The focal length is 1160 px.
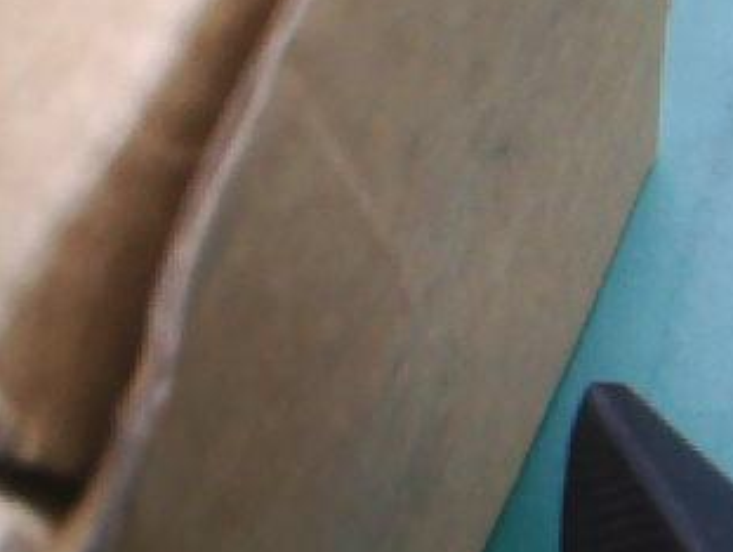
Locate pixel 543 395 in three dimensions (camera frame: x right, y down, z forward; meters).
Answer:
(0.033, 0.022, 0.221)

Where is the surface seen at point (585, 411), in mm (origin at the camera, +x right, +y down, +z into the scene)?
(21, 13, 114)

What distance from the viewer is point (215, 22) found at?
0.060 m

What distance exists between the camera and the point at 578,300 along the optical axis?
0.703 feet

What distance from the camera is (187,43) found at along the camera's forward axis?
0.059 metres

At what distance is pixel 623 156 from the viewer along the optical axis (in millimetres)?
187

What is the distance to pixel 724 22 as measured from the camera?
0.817 ft

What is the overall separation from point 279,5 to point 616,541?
0.208 ft

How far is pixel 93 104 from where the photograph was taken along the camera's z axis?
0.192 feet

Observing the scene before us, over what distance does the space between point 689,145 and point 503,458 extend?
84 millimetres

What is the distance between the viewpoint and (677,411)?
237 millimetres

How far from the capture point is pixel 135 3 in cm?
5.9

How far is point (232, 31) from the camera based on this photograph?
0.061 metres

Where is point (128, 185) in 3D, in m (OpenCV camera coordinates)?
(-0.012, -0.005, 0.060)
